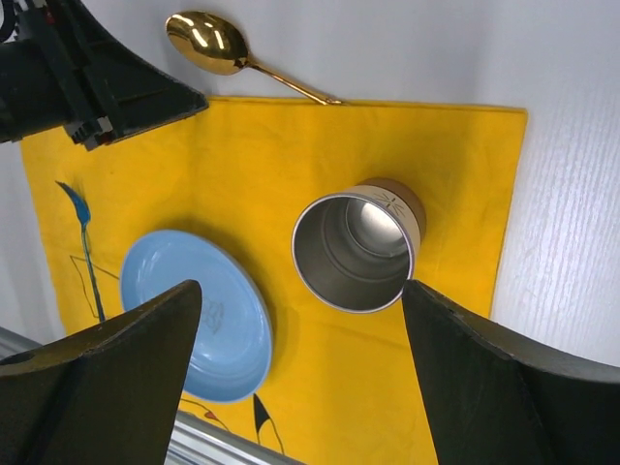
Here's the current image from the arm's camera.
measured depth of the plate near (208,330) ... 42 cm
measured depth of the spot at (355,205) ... 30 cm
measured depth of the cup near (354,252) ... 30 cm
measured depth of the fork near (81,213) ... 46 cm
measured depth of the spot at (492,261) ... 27 cm
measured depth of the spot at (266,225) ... 35 cm
